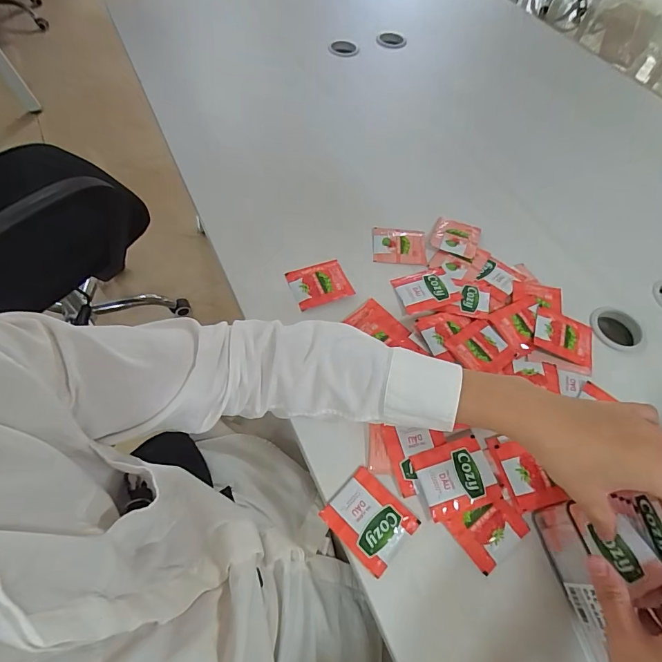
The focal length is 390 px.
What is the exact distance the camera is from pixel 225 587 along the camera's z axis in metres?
0.328

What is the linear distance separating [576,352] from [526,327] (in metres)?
0.063

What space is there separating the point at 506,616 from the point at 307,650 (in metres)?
0.186

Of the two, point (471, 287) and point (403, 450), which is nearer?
point (403, 450)

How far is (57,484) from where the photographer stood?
23.8 cm

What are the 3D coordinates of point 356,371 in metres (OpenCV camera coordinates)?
(0.021, 0.034, 0.332)

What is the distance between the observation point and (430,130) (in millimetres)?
1187

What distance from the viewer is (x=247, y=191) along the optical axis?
1586 mm

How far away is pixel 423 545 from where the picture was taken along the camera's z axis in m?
0.368

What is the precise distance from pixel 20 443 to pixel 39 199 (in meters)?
0.597

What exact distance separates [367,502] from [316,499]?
92 millimetres

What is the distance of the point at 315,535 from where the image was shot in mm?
423

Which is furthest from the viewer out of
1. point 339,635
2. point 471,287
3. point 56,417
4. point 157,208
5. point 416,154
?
point 157,208

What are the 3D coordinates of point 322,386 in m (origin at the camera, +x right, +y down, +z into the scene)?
(-0.007, 0.047, 0.332)

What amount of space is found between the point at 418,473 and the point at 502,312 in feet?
0.785

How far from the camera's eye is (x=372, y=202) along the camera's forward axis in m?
1.419

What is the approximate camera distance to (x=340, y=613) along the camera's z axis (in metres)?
0.397

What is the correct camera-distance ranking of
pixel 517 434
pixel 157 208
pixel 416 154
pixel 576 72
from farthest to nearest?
1. pixel 157 208
2. pixel 416 154
3. pixel 576 72
4. pixel 517 434

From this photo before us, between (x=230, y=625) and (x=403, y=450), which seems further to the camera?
(x=403, y=450)

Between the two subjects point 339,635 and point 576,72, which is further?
point 576,72

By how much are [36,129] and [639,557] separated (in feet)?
8.493

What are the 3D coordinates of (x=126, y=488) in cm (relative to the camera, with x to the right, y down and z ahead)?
(-18.4, 14.2, 35.6)

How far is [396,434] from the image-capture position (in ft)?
1.353
